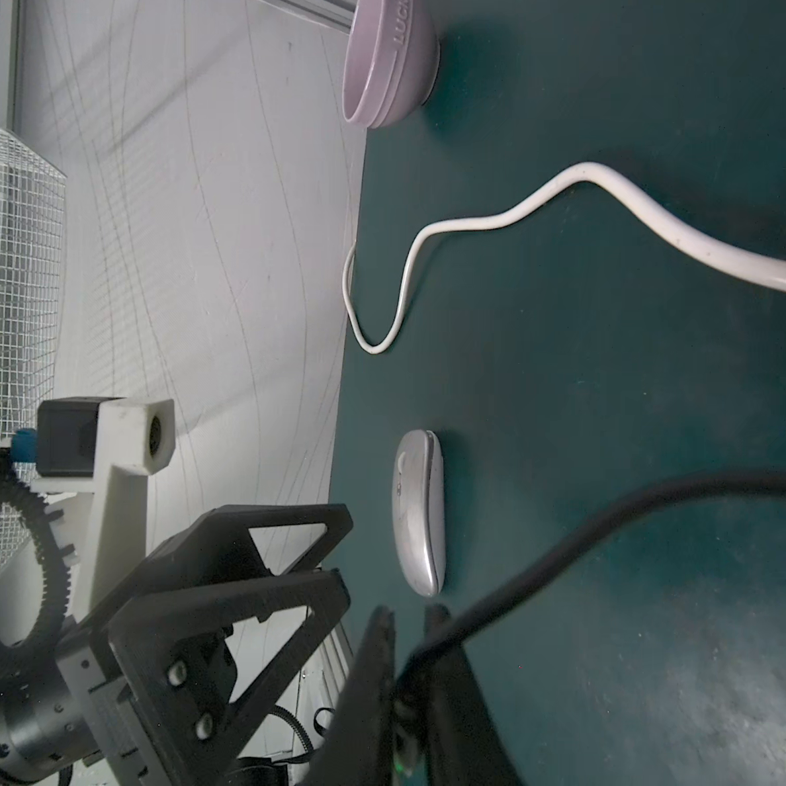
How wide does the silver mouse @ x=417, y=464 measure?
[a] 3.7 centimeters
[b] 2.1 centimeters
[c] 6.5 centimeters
[a]
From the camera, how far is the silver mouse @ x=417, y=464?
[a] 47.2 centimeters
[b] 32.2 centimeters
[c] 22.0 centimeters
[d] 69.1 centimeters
[b]
